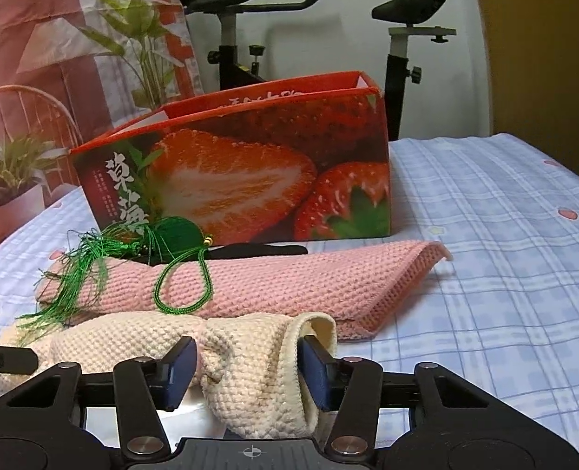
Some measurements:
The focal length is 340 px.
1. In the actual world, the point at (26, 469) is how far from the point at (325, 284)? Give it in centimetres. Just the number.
17.6
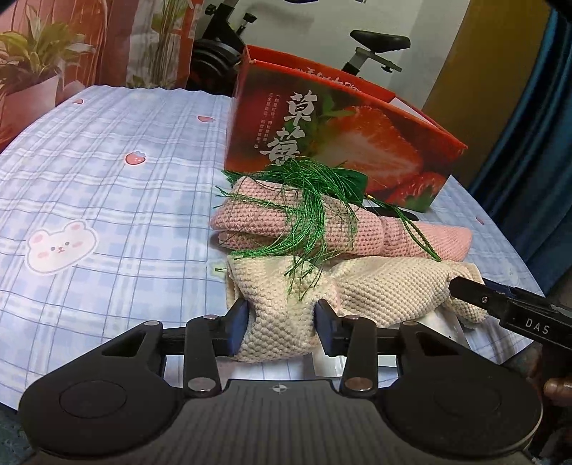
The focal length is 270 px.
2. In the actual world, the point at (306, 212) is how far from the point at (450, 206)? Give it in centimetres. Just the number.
38.8
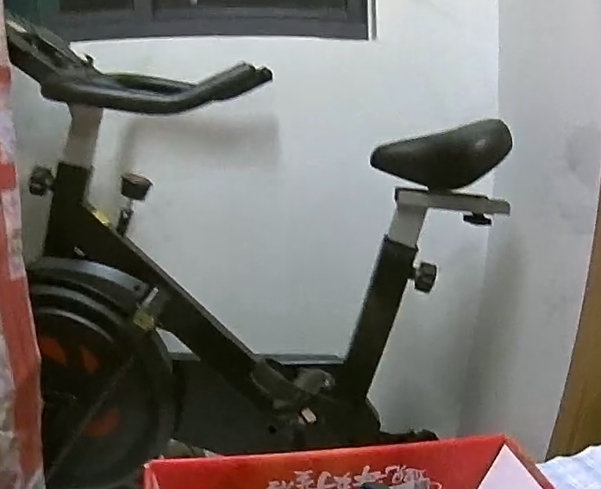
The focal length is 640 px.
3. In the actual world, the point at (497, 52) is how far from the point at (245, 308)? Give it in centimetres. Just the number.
79.9
